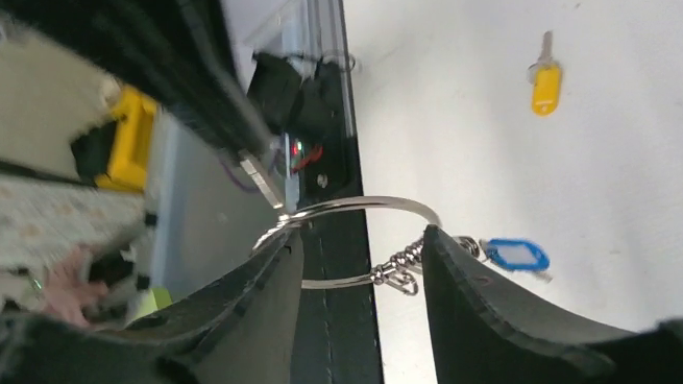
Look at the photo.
> If this photo were flipped top-to-bottom, on which side would the blue tag at (516, 255) appear, left or right?
right
> A person stands in front of the camera, facing it. Which of their hands, right or left, is farther from the yellow-headed key at (547, 69)?
right
> Is the blue tag at (516, 255)'s pixel x-coordinate greater than half the image width?
yes
